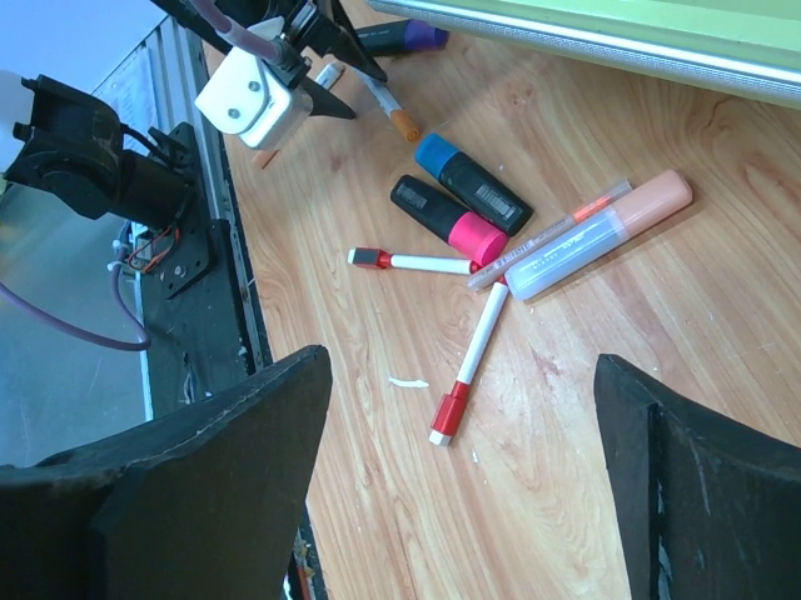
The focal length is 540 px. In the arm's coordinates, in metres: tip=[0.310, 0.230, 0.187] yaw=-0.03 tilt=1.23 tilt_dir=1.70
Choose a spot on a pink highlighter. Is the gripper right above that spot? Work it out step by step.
Pink highlighter: at (452, 221)
Spot straight below the gripper: (607, 418)
Error right in the image ≈ -0.091 m
Error up in the image ≈ 0.132 m
Image right, in the arm's axes = (cos(yaw), sin(yaw)) = (cos(-0.03), sin(-0.03)) = (1.000, -0.030)
Image up, in the arm's axes = (-sin(yaw), cos(yaw)) = (0.030, 1.000)
Move = error right × image right + error up × image up = -0.091 × (1.000, -0.030) + 0.132 × (0.030, 1.000) = (-0.087, 0.135) m
Target = tip + move = (0.310, 0.230) + (-0.087, 0.135) = (0.223, 0.365) m
Length of the move = √((-0.087)² + 0.135²) = 0.161 m
Lined up (within 0.02 m)? 0.161 ≥ 0.02, so no
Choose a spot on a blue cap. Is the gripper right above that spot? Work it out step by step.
Blue cap: at (437, 150)
Spot straight below the gripper: (607, 418)
Error right in the image ≈ -0.103 m
Error up in the image ≈ 0.190 m
Image right, in the arm's axes = (cos(yaw), sin(yaw)) = (cos(-0.03), sin(-0.03)) = (1.000, -0.030)
Image up, in the arm's axes = (-sin(yaw), cos(yaw)) = (0.030, 1.000)
Move = error right × image right + error up × image up = -0.103 × (1.000, -0.030) + 0.190 × (0.030, 1.000) = (-0.097, 0.193) m
Target = tip + move = (0.310, 0.230) + (-0.097, 0.193) = (0.213, 0.423) m
Length of the move = √((-0.097)² + 0.193²) = 0.216 m
Lined up (within 0.02 m)? 0.216 ≥ 0.02, so no
